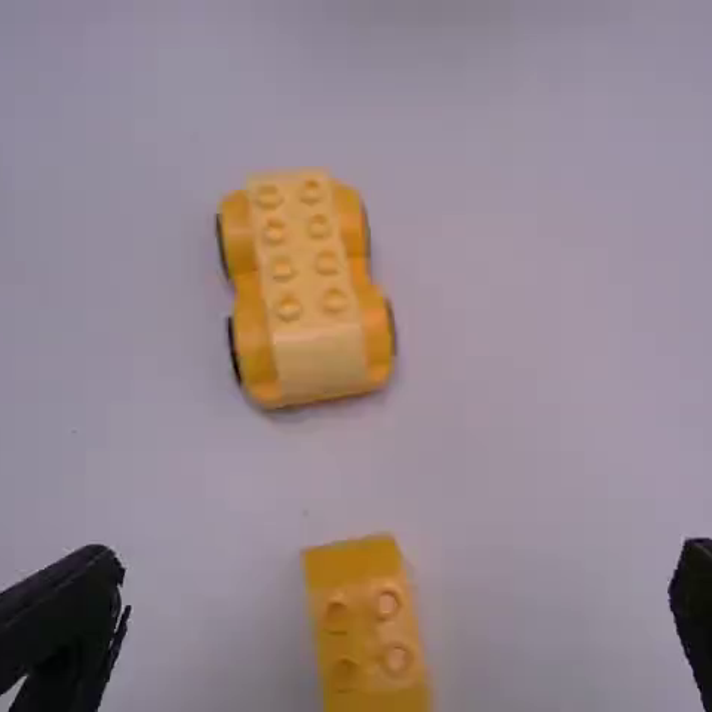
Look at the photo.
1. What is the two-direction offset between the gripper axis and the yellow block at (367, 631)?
Left by 0.010 m, down by 0.078 m.
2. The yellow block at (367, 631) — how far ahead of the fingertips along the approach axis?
~0.053 m.
